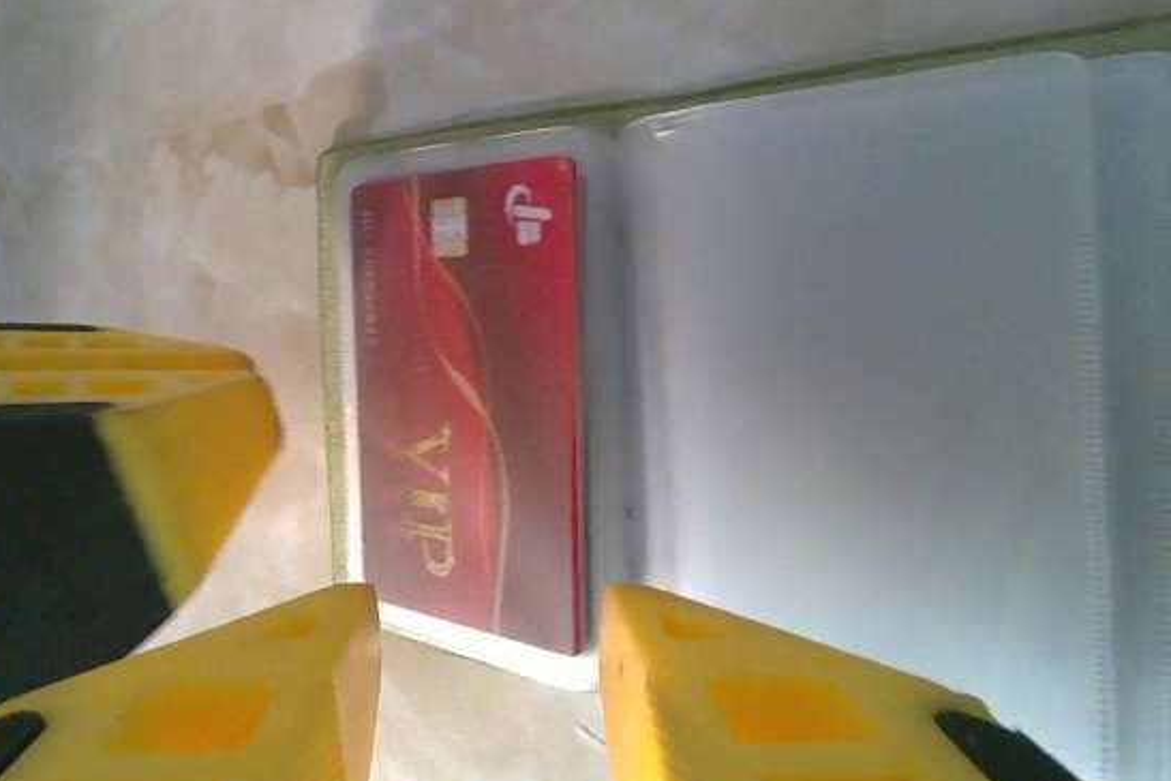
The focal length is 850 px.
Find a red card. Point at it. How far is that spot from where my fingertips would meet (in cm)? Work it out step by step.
Where the fingertips would meet: at (492, 626), depth ≈ 9.3 cm
Red card: at (465, 255), depth ≈ 15.3 cm
Forward = object depth - fingertip depth = 15.3 - 9.3 = 6.0 cm
Right of the fingertips ≈ -0.4 cm
Down from the fingertips ≈ -4.5 cm
Straight-line distance = √(forward² + right² + down²) = √(6.0² + (-0.4)² + (-4.5)²) = 7.5 cm
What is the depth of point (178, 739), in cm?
6.7
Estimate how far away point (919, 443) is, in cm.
12.0
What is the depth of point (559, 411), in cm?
14.5
